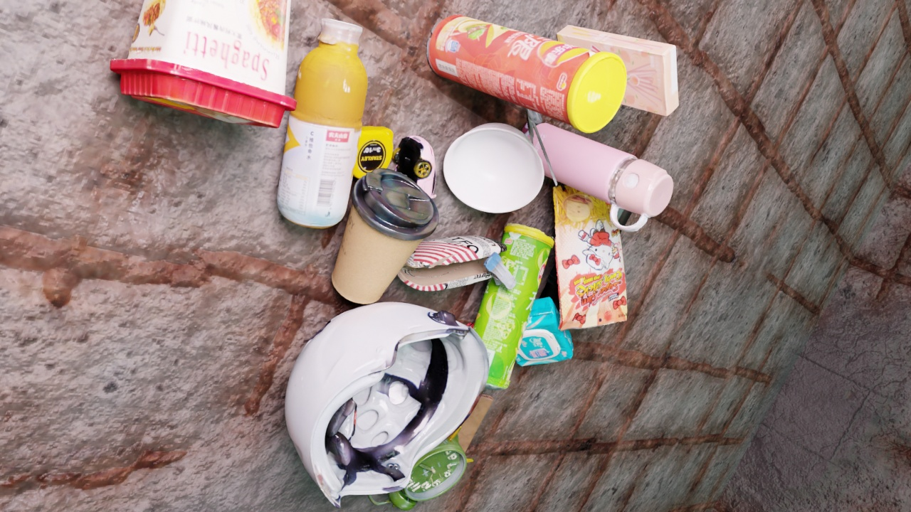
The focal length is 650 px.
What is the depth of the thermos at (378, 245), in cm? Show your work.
Edge pixels: (416, 183), (333, 287)
Actual size parallel to the image plane ≈ 14.0 cm
Size in pixels = √((416 - 333)² + (287 - 183)²) = 133 px
Depth = focal length · actual size / size in pixels = 650 · 14.0 / 133 = 68.4 cm
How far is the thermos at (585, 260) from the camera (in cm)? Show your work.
Edge pixels: (588, 195), (588, 326)
Actual size parallel to the image plane ≈ 20.3 cm
Size in pixels = 326 - 195 = 131 px
Depth = focal length · actual size / size in pixels = 650 · 20.3 / 131 = 100.7 cm
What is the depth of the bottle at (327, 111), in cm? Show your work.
Edge pixels: (343, 22), (306, 227)
Actual size parallel to the image plane ≈ 19.6 cm
Size in pixels = √((343 - 306)² + (227 - 22)²) = 208 px
Depth = focal length · actual size / size in pixels = 650 · 19.6 / 208 = 61.3 cm
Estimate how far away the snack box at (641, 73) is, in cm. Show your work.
Edge pixels: (557, 38), (676, 60)
Actual size parallel to the image plane ≈ 14.9 cm
Size in pixels = √((676 - 557)² + (60 - 38)²) = 121 px
Depth = focal length · actual size / size in pixels = 650 · 14.9 / 121 = 80.0 cm
